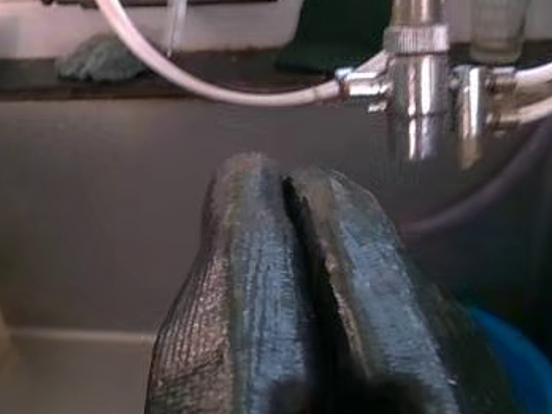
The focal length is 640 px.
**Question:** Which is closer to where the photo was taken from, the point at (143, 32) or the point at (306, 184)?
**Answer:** The point at (306, 184)

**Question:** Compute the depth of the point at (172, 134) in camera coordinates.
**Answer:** 17.0 inches

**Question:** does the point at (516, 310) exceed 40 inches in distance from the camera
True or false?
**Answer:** False

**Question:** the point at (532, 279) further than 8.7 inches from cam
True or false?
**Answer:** True

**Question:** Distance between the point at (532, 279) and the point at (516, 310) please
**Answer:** 1.1 inches

